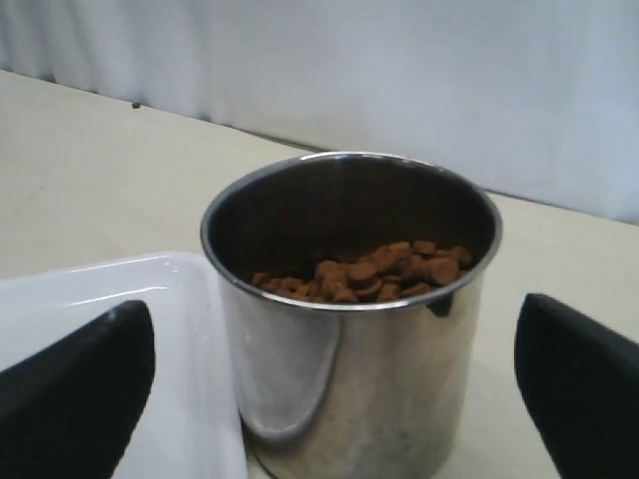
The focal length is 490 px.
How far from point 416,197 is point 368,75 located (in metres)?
0.191

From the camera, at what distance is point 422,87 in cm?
32.4

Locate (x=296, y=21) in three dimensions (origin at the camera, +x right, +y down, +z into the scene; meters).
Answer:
(-0.016, -0.143, 0.355)

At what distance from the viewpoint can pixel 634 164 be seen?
0.275 meters

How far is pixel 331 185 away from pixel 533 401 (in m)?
0.098

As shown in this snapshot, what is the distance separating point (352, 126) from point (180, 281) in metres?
0.187

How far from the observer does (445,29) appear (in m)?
0.297

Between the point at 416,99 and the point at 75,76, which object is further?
the point at 75,76

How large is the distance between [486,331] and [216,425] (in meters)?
0.119

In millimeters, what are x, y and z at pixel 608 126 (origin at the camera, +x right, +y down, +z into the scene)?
(159, -52, 273)

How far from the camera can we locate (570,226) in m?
0.290

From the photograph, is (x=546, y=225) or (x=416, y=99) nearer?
(x=546, y=225)

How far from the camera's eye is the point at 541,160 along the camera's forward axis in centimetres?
30.3

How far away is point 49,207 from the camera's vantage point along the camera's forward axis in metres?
0.326

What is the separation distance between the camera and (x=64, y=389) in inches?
3.29

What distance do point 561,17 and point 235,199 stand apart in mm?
208

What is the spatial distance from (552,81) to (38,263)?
11.82 inches

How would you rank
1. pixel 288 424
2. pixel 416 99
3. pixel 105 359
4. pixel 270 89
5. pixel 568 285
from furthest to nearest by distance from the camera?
1. pixel 270 89
2. pixel 416 99
3. pixel 568 285
4. pixel 288 424
5. pixel 105 359

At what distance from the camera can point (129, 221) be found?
1.008ft

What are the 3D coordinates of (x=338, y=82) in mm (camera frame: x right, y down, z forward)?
(15, -101, 359)

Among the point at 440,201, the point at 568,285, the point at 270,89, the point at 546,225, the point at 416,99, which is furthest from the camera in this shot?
the point at 270,89

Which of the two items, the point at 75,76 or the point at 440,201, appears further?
the point at 75,76

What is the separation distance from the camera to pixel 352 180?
0.181m
